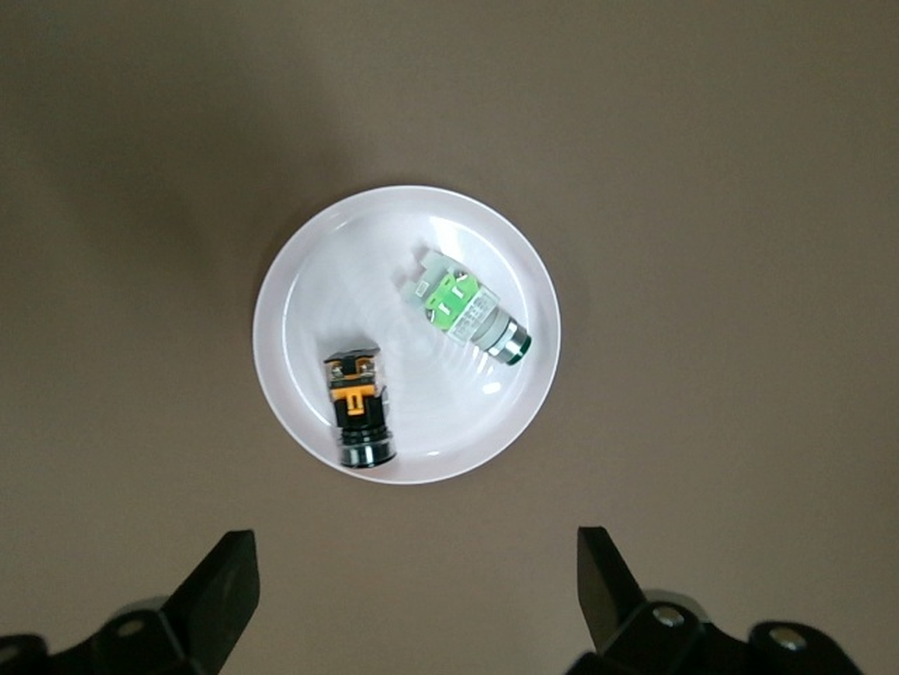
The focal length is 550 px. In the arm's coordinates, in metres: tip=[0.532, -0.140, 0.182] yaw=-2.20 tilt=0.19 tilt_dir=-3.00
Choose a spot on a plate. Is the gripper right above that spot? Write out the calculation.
Plate: pixel (460, 407)
Where the gripper would land: (393, 362)
Gap right in the image: about 0.042 m
Gap up in the image: about -0.032 m
Image right, in the arm's axes = (cos(yaw), sin(yaw)) = (cos(-2.20), sin(-2.20)) = (-0.589, -0.808)
Image up, in the arm's axes = (-sin(yaw), cos(yaw)) = (0.808, -0.589)
Move = gap right * image right + gap up * image up = 0.042 * (-0.589, -0.808) + (-0.032) * (0.808, -0.589) = (-0.051, -0.015) m
Goal = tip + move = (0.532, -0.140) + (-0.051, -0.015) = (0.481, -0.155) m
Length of the move = sqrt((-0.051)^2 + (-0.015)^2) = 0.053 m
Lined up (within 0.02 m)? 0.053 >= 0.02, so no
